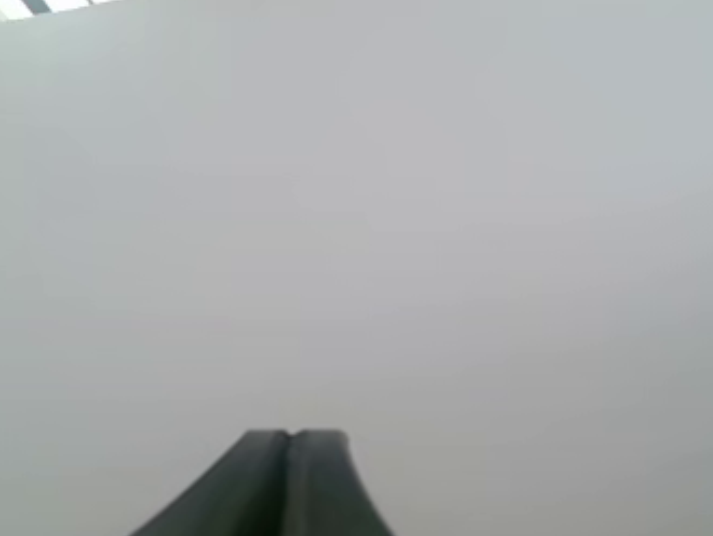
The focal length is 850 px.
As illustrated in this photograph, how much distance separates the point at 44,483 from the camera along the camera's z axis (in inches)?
20.53

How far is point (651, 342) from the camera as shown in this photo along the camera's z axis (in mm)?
517

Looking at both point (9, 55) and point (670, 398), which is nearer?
point (670, 398)

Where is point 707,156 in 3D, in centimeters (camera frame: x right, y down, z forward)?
(22.8, -7.2, 53.8)

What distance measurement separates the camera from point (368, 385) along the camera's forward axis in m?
0.52

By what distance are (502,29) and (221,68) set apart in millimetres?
192

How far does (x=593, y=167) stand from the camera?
1.775 ft

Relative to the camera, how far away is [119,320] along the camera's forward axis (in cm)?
53.8

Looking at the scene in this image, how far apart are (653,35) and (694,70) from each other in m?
0.04

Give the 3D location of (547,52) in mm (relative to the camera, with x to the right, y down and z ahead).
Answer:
(129, -145, 559)

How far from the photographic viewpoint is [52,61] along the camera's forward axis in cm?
57.8

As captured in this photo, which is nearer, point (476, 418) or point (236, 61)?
point (476, 418)

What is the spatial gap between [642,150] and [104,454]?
0.39 meters

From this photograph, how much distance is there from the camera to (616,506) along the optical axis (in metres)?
0.50

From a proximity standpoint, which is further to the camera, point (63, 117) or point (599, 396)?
point (63, 117)

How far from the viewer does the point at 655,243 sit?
529 millimetres

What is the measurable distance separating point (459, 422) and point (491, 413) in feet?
0.07

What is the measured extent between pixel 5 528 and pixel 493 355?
0.32 meters

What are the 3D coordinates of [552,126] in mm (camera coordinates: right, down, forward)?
(128, -93, 548)

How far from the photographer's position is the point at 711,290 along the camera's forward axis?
0.52 meters

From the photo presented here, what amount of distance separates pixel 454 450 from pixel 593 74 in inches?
10.33
